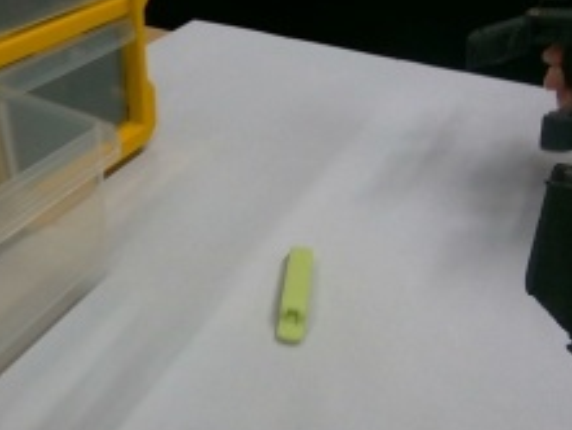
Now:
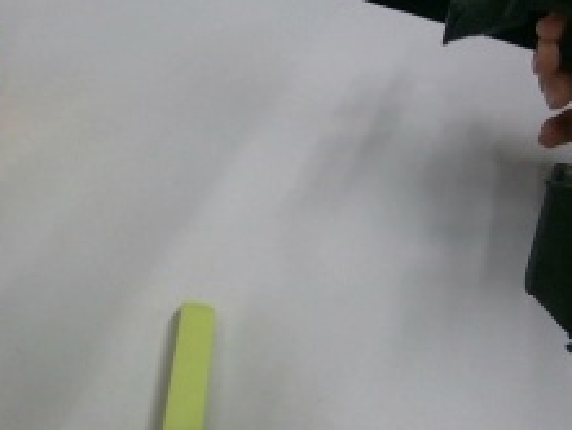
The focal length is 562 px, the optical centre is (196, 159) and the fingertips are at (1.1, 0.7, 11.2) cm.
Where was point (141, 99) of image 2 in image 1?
[256, 135]
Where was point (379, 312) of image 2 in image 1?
[429, 257]
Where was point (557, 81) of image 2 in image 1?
[567, 94]
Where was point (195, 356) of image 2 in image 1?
[300, 272]
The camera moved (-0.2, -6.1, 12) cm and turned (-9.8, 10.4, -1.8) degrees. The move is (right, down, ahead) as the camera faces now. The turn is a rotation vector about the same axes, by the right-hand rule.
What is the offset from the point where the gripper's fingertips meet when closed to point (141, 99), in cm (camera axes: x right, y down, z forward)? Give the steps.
Match in image 1: (256, 135)
Lens distortion: small
Corrected for the turn = (256, 135) rotated by (9.8, -10.4, 1.8) degrees = (156, 37)
Parallax in y = 37 - 99 = -62 px
Pixels from centre = 37 - 159 = -122 px
Depth = (focal length * move down - pixels from centre * move ahead) / parallax = (562 * (-6.1) - (-122) * 12) / (-62) = (-3428.2 - (-1464)) / (-62) = -1964.2 / (-62) = 31.7 cm
Right of the camera = (x - centre x) * depth / focal length = (141 - 196) * 31.7 / 562 = -3.1 cm
Down from the camera = (y - centre y) * depth / focal length = (99 - 159) * 31.7 / 562 = -3.4 cm
Offset = (right, down, depth) - fingertips = (-3.1, -3.4, 31.7) - (1.1, 0.7, 11.2) = (-4.2, -4.1, 20.5) cm
Is that point where the fingertips would close? no
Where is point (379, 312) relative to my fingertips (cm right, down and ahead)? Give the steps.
Match in image 1: (429, 257)
Lens distortion: small
Corrected for the turn = (429, 257) rotated by (9.8, -10.4, 1.8) degrees = (312, 162)
Parallax in y = 162 - 312 = -150 px
Pixels from centre = 162 - 159 = 3 px
Depth = (focal length * move down - pixels from centre * move ahead) / parallax = (562 * (-6.1) - 3 * 12) / (-150) = (-3428.2 - 36) / (-150) = -3464.2 / (-150) = 23.1 cm
Right of the camera = (x - centre x) * depth / focal length = (379 - 196) * 23.1 / 562 = 7.5 cm
Down from the camera = (y - centre y) * depth / focal length = (312 - 159) * 23.1 / 562 = 6.3 cm
Offset = (right, down, depth) - fingertips = (7.5, 6.3, 23.1) - (1.1, 0.7, 11.2) = (6.4, 5.6, 11.9) cm
Is that point where the fingertips would close? no
